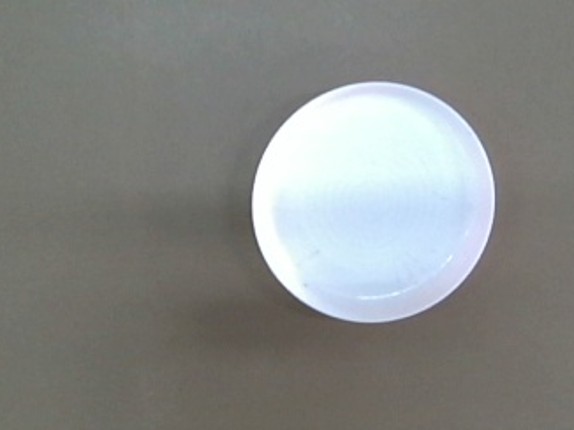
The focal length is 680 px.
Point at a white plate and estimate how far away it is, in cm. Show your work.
Pixel: (374, 180)
Edge pixels: (287, 288), (458, 117)
Span in pixels = √((458 − 287)² + (288 − 117)²) = 242 px
True span ≈ 18.4 cm
Distance = focal length × true span / span in pixels = 680 × 18.4 / 242 = 51.7 cm
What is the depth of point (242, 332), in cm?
55.1
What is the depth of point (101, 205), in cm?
52.9
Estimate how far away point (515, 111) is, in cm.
52.6
